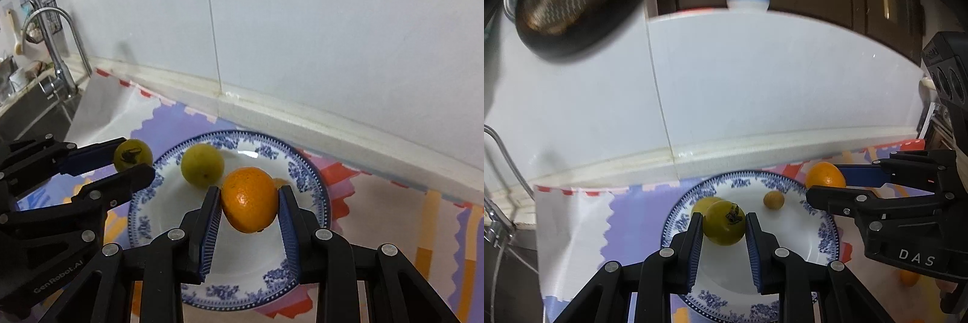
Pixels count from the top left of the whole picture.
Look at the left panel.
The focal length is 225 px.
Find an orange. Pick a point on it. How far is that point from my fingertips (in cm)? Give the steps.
Where the fingertips would meet: at (251, 193), depth: about 12.9 cm
Orange: at (250, 198), depth: about 10.1 cm
Ahead = object depth - fingertip depth = 10.1 - 12.9 = -2.8 cm
Right of the fingertips: about -0.1 cm
Down from the fingertips: about -0.5 cm
Distance = sqrt(ahead^2 + right^2 + down^2) = sqrt((-2.8)^2 + (-0.1)^2 + (-0.5)^2) = 2.8 cm
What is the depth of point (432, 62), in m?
0.147
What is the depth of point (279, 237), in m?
0.201
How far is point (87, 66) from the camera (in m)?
0.507
